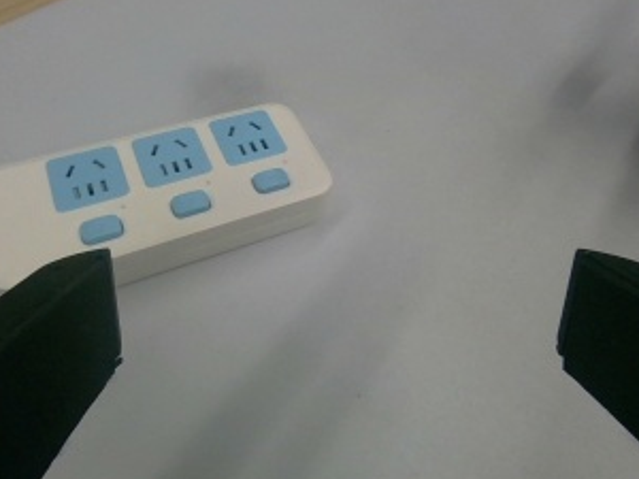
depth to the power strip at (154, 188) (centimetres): 22
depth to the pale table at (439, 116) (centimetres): 32
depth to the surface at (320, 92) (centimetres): 32
